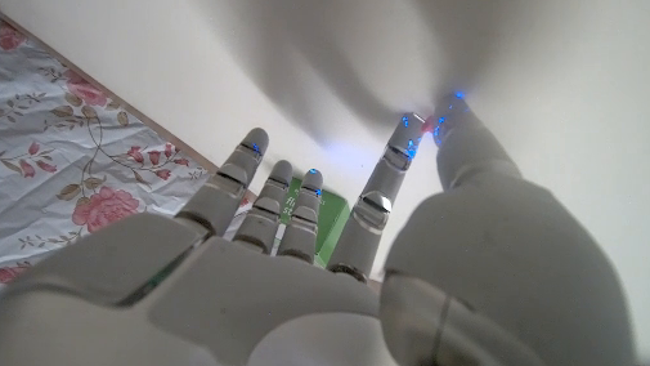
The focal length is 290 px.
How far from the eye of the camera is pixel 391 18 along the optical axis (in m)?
0.119

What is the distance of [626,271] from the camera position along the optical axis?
0.533 feet

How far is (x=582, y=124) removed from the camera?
0.112 m

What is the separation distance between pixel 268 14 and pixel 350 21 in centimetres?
4.7

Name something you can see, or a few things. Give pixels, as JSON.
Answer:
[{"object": "pin", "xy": [422, 125]}]

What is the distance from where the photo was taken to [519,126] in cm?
12.7

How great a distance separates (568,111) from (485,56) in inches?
1.55

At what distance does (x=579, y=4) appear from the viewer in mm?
85

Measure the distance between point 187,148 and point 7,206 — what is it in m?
0.246

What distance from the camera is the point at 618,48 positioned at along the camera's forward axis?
0.290 ft

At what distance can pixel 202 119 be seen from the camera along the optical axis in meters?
0.314

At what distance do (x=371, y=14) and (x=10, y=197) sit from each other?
0.575 metres

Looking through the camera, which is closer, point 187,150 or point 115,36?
point 115,36

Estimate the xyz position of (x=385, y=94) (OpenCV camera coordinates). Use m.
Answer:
(0.033, -0.043, 0.154)

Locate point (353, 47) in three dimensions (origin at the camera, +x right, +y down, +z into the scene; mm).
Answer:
(14, -60, 139)

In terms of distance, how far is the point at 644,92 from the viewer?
0.093 meters

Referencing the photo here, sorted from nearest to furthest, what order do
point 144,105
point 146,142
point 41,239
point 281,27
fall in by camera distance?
point 281,27 < point 144,105 < point 41,239 < point 146,142

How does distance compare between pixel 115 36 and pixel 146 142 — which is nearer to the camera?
pixel 115 36
